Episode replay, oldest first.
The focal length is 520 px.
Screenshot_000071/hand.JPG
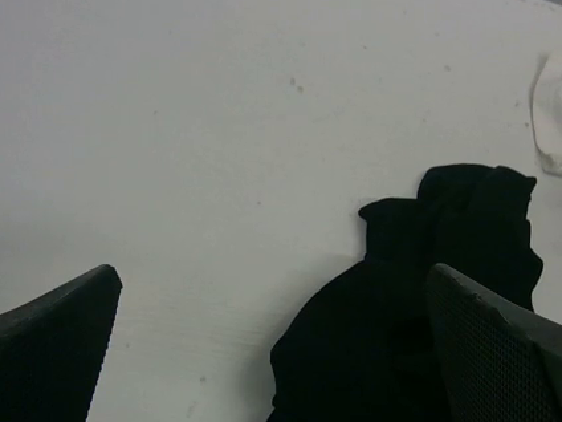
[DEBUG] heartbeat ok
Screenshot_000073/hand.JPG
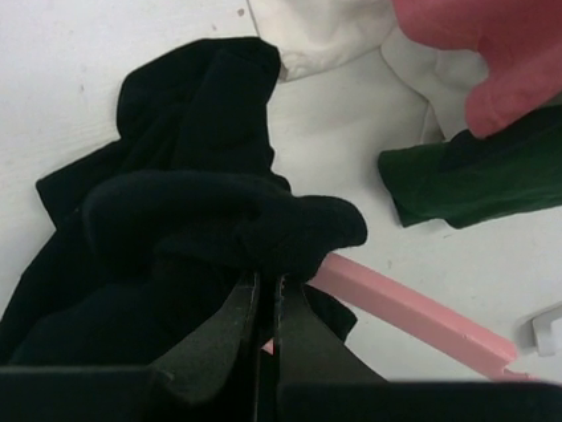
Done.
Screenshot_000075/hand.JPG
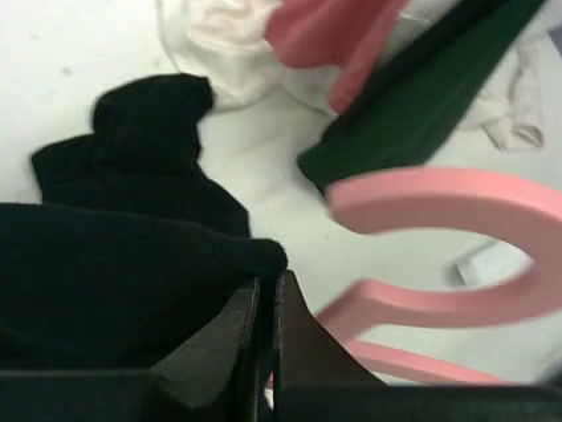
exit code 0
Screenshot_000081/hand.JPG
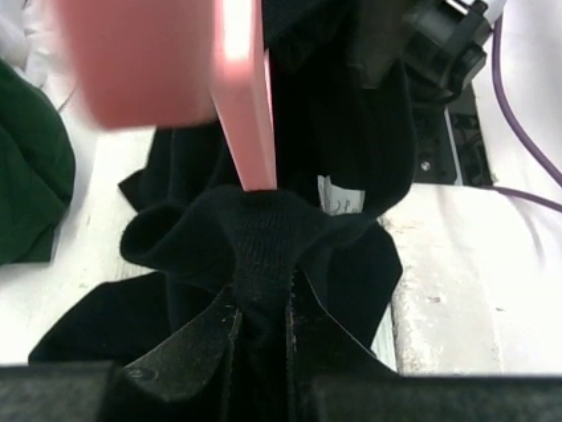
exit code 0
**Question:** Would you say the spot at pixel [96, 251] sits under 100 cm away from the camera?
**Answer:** yes

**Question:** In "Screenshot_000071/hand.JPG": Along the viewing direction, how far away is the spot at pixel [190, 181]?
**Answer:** roughly 45.4 cm

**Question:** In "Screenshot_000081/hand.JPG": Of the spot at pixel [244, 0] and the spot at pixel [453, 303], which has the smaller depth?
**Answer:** the spot at pixel [244, 0]

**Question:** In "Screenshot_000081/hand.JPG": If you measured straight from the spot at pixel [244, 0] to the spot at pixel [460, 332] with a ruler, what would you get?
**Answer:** roughly 42.9 cm

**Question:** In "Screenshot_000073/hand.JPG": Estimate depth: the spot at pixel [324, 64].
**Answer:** roughly 40.8 cm

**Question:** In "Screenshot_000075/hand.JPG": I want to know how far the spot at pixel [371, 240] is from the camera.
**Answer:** roughly 58.8 cm

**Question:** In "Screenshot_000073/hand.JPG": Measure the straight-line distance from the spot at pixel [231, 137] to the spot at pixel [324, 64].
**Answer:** roughly 10.0 cm

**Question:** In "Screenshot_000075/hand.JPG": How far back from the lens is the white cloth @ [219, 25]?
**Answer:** roughly 56.4 cm

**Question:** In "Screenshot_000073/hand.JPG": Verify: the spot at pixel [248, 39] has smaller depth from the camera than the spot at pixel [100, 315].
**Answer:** no

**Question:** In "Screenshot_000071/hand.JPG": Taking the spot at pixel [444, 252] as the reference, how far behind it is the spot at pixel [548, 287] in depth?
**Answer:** roughly 7.0 cm

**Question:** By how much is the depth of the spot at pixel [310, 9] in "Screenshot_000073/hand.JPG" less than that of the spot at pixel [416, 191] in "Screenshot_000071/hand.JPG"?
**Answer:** 10.7 cm

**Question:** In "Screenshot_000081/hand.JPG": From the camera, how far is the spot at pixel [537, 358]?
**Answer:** roughly 44.2 cm

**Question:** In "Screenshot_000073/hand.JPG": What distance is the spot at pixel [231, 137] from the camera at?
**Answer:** roughly 37.3 cm

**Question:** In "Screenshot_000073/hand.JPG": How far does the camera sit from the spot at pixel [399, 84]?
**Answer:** roughly 43.7 cm

